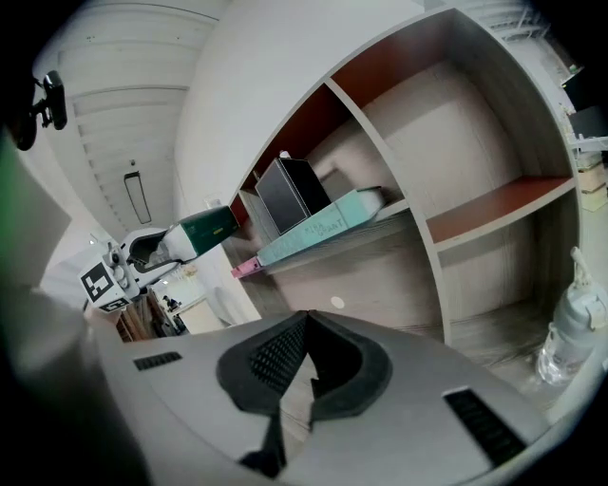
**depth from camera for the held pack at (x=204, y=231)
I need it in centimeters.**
Roughly 24 cm.

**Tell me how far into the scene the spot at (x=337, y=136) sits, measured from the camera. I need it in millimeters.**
About 284 mm from the camera.

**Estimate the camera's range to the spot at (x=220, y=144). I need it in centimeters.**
Estimated at 56 cm.

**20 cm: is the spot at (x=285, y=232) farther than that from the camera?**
yep

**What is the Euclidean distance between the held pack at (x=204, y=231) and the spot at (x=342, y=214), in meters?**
approx 0.25 m

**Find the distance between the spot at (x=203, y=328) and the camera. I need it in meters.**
Estimated at 1.00 m.

